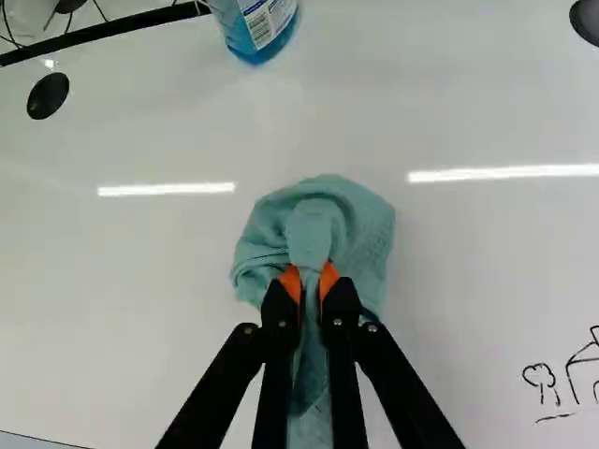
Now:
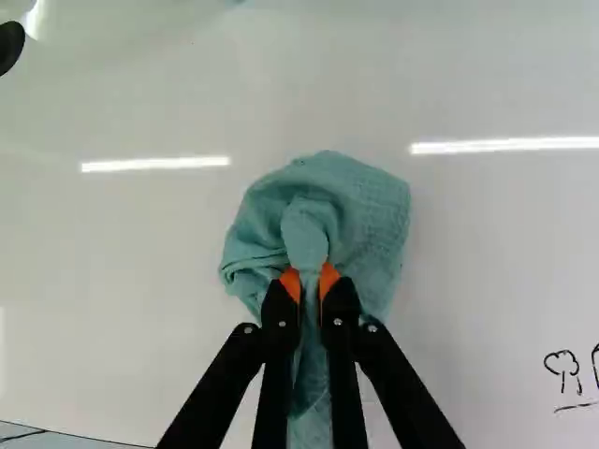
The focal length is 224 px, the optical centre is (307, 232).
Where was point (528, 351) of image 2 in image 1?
[507, 362]
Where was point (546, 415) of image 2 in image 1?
[527, 425]
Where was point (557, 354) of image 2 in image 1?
[534, 367]
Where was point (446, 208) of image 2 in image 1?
[431, 229]
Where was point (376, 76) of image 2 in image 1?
[370, 115]
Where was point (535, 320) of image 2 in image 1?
[513, 333]
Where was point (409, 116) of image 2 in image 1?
[398, 149]
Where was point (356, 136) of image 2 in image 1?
[352, 165]
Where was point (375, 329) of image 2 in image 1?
on the gripper
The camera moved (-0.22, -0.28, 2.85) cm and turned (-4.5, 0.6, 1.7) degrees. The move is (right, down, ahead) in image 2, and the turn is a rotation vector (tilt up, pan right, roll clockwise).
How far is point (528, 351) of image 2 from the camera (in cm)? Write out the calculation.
In image 1: (507, 362)
Lens distortion: too large to triangulate
Depth by eye ≈ 19.3 cm
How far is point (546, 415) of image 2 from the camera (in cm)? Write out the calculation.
In image 1: (527, 425)
Lens distortion: too large to triangulate
Depth by eye ≈ 18.7 cm
